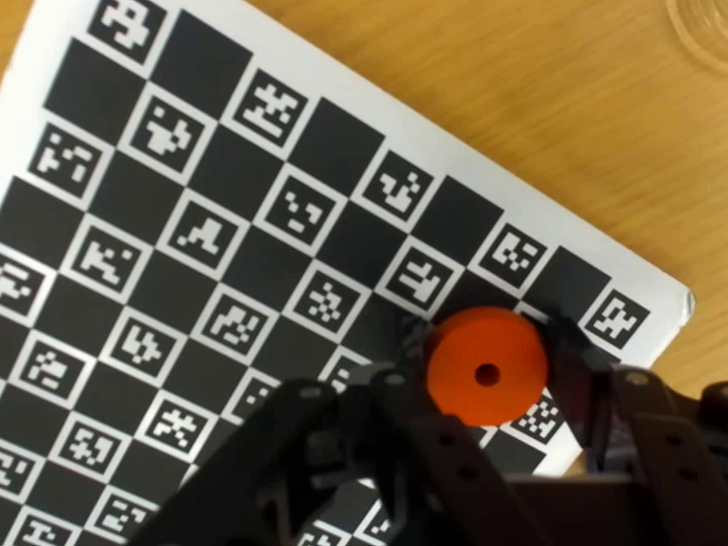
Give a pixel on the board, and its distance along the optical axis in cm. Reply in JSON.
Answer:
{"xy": [224, 251], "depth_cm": 16.0}

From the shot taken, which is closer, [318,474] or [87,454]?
[318,474]

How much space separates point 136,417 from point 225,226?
0.069 m

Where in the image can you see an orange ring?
(487, 342)

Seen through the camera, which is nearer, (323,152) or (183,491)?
(183,491)

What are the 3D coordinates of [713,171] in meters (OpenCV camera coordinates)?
(0.105, -0.030, 0.163)

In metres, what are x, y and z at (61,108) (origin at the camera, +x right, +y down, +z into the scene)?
(-0.078, -0.042, 0.147)

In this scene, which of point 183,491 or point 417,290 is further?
point 417,290

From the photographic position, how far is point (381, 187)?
155 millimetres

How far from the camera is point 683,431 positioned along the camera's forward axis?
0.096m

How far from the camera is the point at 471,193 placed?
0.156m

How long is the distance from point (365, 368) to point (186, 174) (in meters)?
0.075

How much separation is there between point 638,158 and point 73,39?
0.157m

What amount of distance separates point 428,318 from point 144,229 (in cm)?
8.5

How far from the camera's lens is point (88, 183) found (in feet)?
0.503

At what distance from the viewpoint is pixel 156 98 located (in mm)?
147

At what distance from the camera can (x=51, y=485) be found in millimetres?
182

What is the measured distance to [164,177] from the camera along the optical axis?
0.502ft

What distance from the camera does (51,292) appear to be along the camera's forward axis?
0.162m
